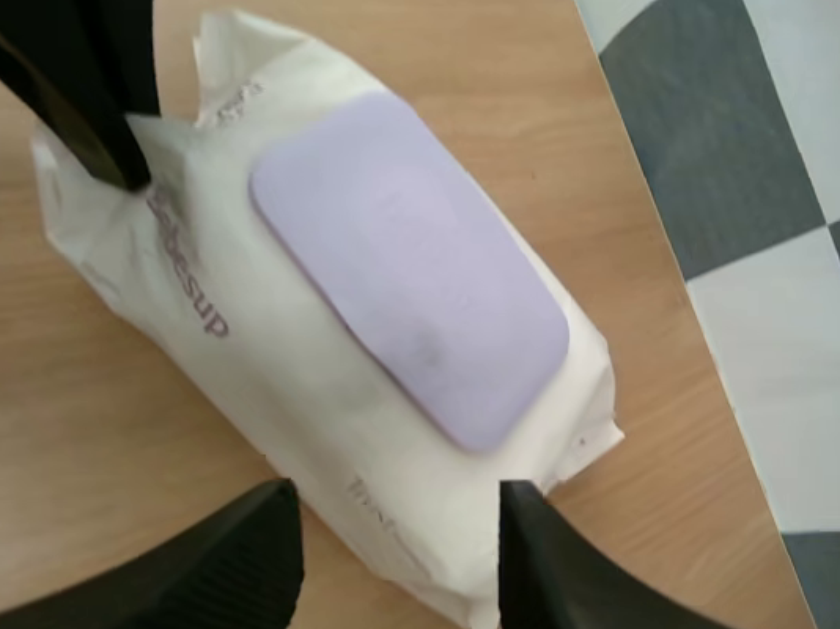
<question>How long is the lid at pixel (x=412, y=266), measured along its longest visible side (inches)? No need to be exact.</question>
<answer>4in</answer>
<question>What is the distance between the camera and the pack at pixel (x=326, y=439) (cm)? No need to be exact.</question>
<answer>18cm</answer>
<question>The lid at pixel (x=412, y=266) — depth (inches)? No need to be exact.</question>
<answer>8in</answer>
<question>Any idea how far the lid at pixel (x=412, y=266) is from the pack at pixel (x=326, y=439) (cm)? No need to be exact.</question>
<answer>6cm</answer>
